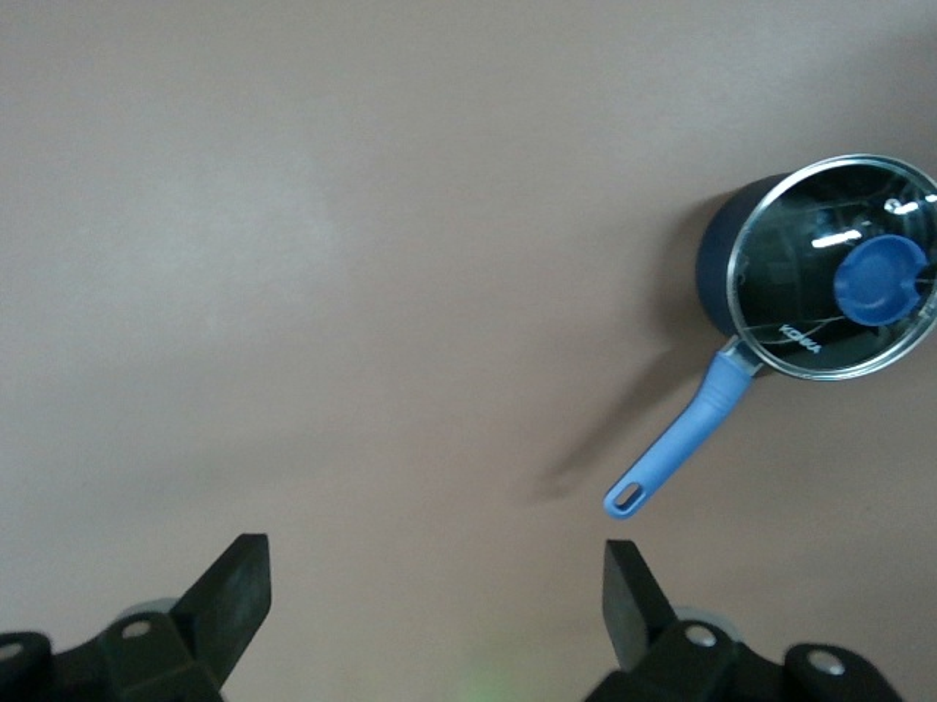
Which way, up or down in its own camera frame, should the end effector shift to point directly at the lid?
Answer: Up
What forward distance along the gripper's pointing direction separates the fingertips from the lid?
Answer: 26.3 centimetres
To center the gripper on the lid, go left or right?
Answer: Right
